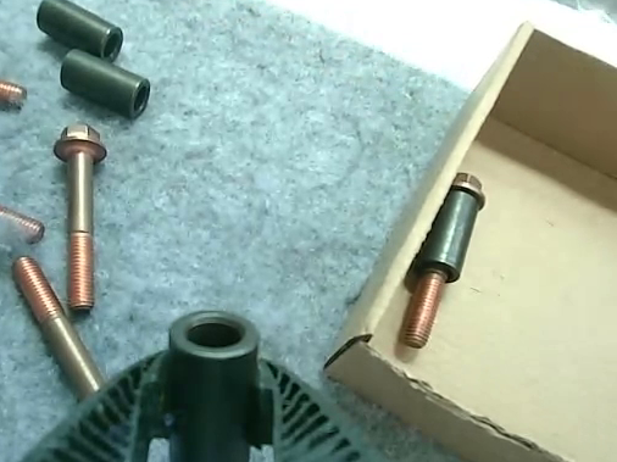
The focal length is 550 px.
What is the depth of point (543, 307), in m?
0.223
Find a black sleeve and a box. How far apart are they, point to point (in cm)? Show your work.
Black sleeve: pixel (210, 401), depth: about 11.1 cm
Box: pixel (570, 376), depth: about 21.3 cm
Difference across the image: about 13.4 cm
Depth difference = 21.3 - 11.1 = 10.2 cm
Total distance = sqrt(difference across the image^2 + depth difference^2) = sqrt(13.4^2 + 10.2^2) = 16.8 cm
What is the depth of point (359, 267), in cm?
22.4
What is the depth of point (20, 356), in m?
0.197
